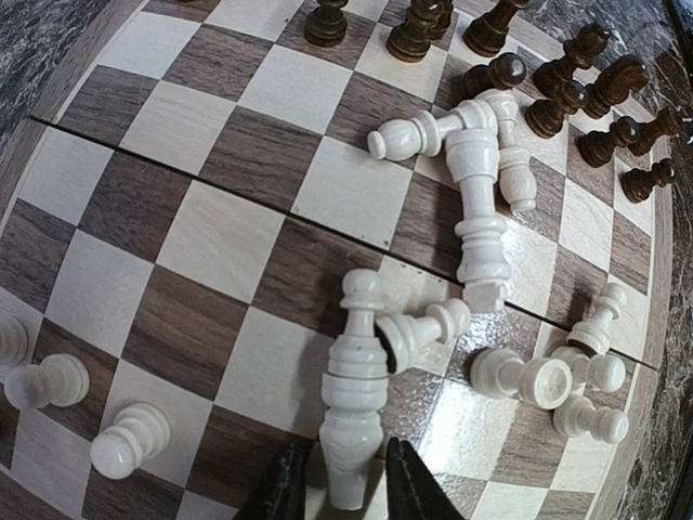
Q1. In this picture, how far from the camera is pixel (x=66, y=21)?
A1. 13.2 cm

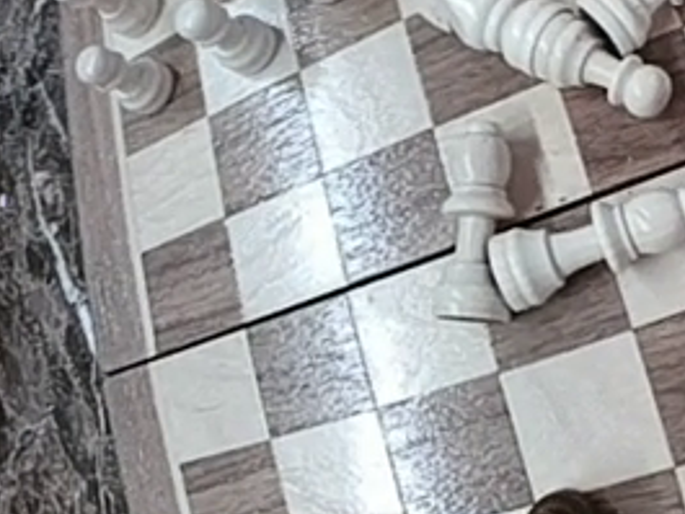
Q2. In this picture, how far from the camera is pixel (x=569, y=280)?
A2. 18.1 cm

